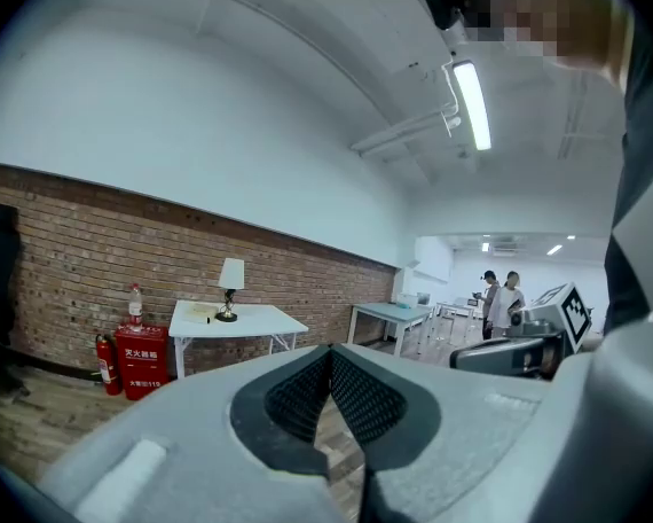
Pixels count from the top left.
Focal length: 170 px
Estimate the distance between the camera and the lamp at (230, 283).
Roughly 0.94 meters.
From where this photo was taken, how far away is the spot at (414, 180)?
Roughly 2.94 meters.
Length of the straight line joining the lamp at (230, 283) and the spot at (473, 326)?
Roughly 6.80 meters.
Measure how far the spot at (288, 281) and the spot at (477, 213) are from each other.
Roughly 3.07 meters.
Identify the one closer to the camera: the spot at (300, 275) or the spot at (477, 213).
The spot at (300, 275).
